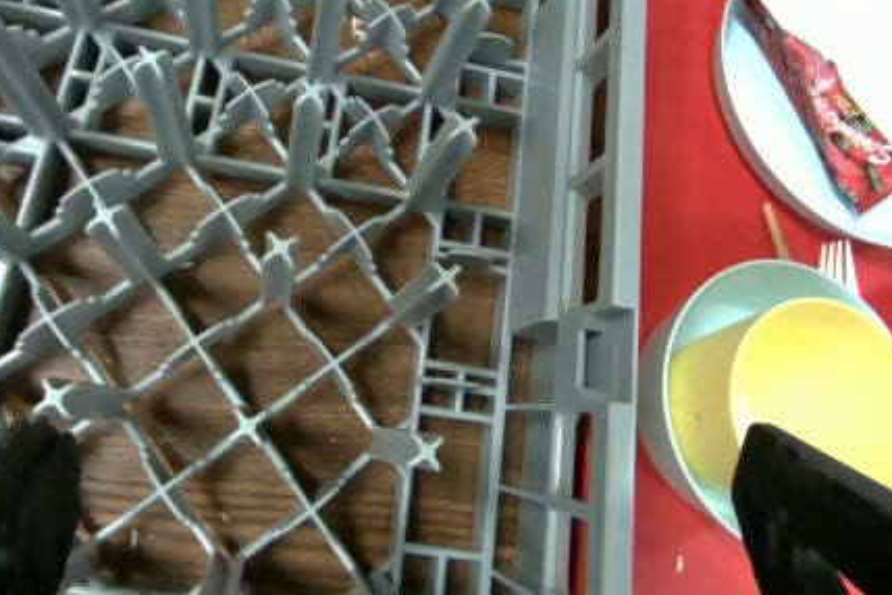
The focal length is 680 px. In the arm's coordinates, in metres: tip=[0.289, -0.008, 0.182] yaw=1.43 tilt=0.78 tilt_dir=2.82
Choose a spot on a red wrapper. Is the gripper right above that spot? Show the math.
Red wrapper: pixel (870, 167)
Where the gripper would land: (319, 442)
Gap right in the image ≈ 0.283 m
Gap up in the image ≈ 0.141 m
Image right, in the arm's axes = (cos(yaw), sin(yaw)) = (cos(1.43), sin(1.43)) = (0.140, 0.990)
Image up, in the arm's axes = (-sin(yaw), cos(yaw)) = (-0.990, 0.140)
Move = gap right × image right + gap up × image up = 0.283 × (0.140, 0.990) + 0.141 × (-0.990, 0.140) = (-0.100, 0.300) m
Goal = tip + move = (0.289, -0.008) + (-0.100, 0.300) = (0.189, 0.292) m
Length of the move = √((-0.100)² + 0.300²) = 0.316 m
Lined up (within 0.02 m)? 0.316 ≥ 0.02, so no
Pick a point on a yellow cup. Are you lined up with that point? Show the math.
Yellow cup: pixel (805, 369)
Where the gripper would land: (319, 442)
Gap right in the image ≈ 0.163 m
Gap up in the image ≈ 0.026 m
Image right, in the arm's axes = (cos(yaw), sin(yaw)) = (cos(1.43), sin(1.43)) = (0.140, 0.990)
Image up, in the arm's axes = (-sin(yaw), cos(yaw)) = (-0.990, 0.140)
Move = gap right × image right + gap up × image up = 0.163 × (0.140, 0.990) + 0.026 × (-0.990, 0.140) = (-0.003, 0.165) m
Goal = tip + move = (0.289, -0.008) + (-0.003, 0.165) = (0.286, 0.157) m
Length of the move = √((-0.003)² + 0.165²) = 0.165 m
Lined up (within 0.02 m)? 0.165 ≥ 0.02, so no
